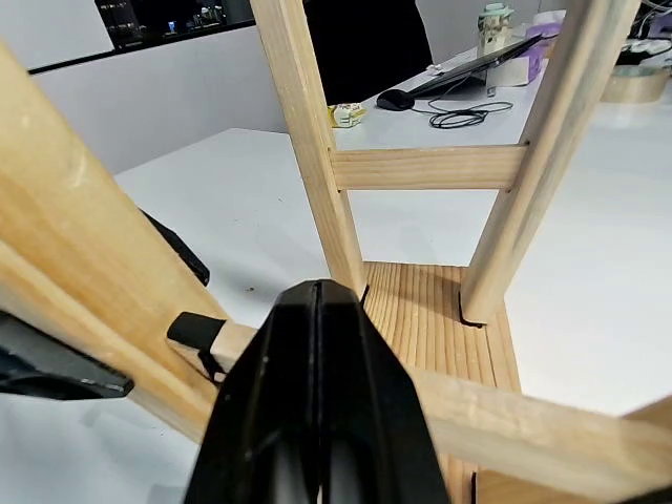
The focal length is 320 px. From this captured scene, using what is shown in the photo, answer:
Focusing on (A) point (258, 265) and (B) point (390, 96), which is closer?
(A) point (258, 265)

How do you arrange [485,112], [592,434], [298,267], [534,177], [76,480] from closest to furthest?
[592,434] → [534,177] → [76,480] → [298,267] → [485,112]

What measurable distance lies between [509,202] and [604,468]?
0.486 ft

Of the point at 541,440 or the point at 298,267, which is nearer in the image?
the point at 541,440

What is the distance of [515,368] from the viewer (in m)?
0.22

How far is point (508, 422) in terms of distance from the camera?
0.263 ft

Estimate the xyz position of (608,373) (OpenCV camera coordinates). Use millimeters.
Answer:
(193, 70, 218)

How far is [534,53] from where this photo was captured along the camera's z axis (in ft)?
2.57

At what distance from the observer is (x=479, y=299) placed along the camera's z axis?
0.750ft

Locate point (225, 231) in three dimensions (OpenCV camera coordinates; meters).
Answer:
(-0.143, -0.056, 0.448)

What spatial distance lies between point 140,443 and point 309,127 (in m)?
0.25

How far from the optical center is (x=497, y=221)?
201mm

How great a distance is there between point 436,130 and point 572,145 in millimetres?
530

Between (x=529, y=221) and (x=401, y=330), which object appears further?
(x=401, y=330)

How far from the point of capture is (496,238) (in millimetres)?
201

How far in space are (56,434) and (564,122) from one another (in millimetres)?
394

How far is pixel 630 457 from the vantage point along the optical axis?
2.82 inches

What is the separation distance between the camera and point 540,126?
15.8cm

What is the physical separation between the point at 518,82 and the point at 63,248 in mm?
986

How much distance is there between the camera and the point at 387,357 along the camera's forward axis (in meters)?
0.07

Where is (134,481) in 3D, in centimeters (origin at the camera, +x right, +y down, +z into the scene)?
(-12.8, 14.1, 21.3)

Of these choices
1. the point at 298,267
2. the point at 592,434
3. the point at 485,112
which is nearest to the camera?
the point at 592,434

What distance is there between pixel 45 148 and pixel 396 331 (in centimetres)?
22.3
